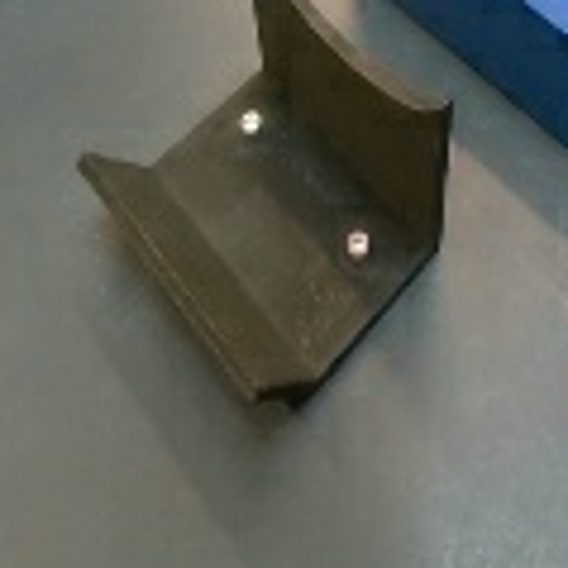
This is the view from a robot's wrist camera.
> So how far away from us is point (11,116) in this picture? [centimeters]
I'd say 39.7 centimeters.
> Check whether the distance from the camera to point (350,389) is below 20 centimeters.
No.
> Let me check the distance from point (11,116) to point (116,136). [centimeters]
~5.6 centimeters
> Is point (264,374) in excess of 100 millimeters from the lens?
Yes.
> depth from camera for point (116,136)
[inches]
Point (116,136) sits about 15.1 inches away.
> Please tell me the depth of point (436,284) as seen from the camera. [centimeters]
Point (436,284) sits about 33.0 centimeters away.
